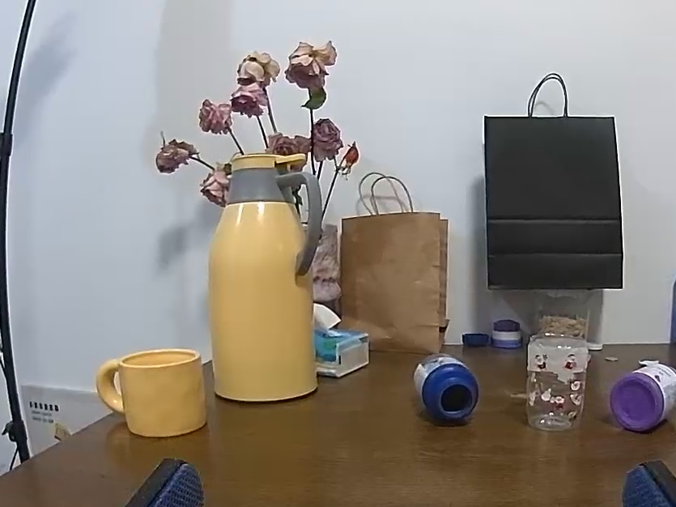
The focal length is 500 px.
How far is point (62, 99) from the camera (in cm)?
98.8
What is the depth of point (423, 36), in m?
0.941
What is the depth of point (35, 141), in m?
1.005
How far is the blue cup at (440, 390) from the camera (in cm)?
52.4
